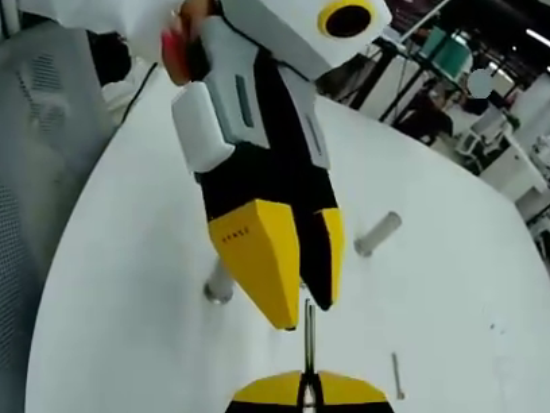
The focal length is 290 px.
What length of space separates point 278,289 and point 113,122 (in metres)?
0.333

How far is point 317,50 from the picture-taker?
0.431ft

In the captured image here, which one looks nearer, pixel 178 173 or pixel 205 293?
pixel 205 293

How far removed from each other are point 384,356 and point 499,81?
5696mm

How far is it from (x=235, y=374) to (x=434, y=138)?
2.611 metres

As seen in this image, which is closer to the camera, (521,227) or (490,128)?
(521,227)

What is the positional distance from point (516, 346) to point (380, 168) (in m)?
0.424

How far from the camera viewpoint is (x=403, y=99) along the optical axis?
1.976 meters

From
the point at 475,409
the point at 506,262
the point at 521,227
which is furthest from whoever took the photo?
the point at 521,227

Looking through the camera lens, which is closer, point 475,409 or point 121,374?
point 121,374

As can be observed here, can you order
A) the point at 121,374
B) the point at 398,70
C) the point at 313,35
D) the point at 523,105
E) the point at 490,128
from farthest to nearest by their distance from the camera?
the point at 523,105 → the point at 490,128 → the point at 398,70 → the point at 121,374 → the point at 313,35

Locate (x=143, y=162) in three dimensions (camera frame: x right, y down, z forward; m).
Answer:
(-0.146, -0.052, 0.296)

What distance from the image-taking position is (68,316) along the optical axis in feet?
0.559

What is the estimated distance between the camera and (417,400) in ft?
0.727

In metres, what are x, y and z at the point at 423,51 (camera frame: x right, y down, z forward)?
(0.920, -1.039, 1.484)

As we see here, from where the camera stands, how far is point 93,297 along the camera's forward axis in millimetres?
189

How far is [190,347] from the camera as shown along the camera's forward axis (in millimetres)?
195

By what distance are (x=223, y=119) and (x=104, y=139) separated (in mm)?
280

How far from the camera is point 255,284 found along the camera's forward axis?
3.98 inches

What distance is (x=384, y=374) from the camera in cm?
23.2

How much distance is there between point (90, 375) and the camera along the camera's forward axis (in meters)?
0.150

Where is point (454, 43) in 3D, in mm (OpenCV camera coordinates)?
(1049, -1047, 1294)

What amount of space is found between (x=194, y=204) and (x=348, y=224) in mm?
186
